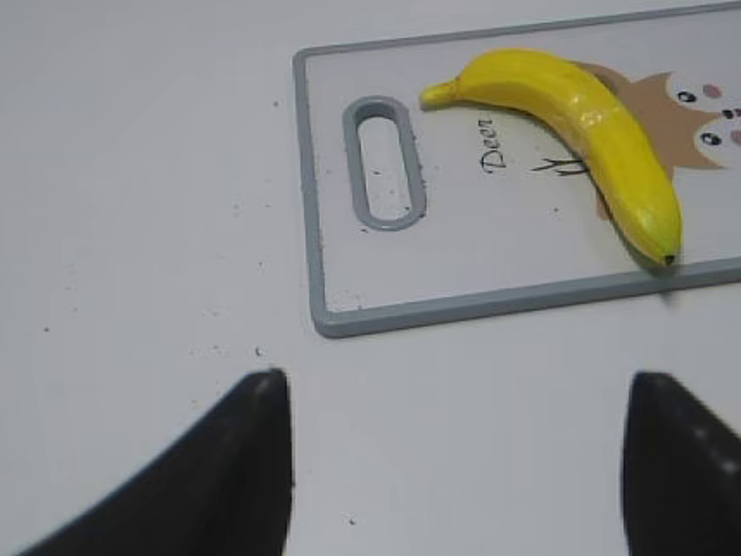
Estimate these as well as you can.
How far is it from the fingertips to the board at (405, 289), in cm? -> 31.5 cm
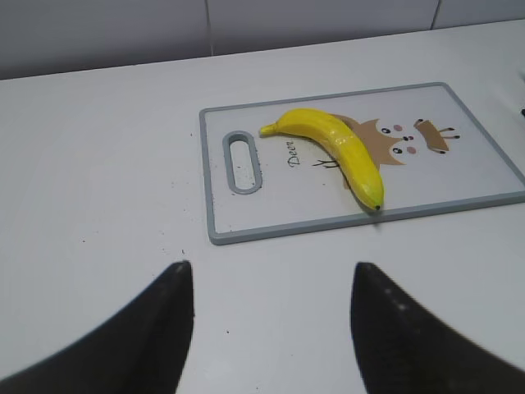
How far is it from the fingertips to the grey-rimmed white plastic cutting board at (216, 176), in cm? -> 37.1 cm
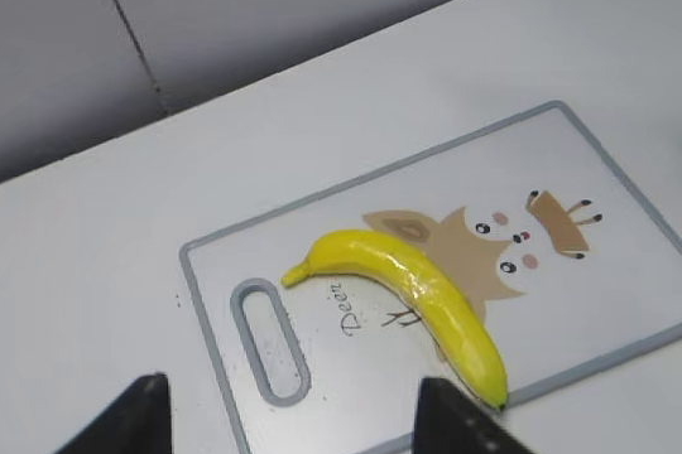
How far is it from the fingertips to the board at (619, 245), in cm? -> 43.9 cm
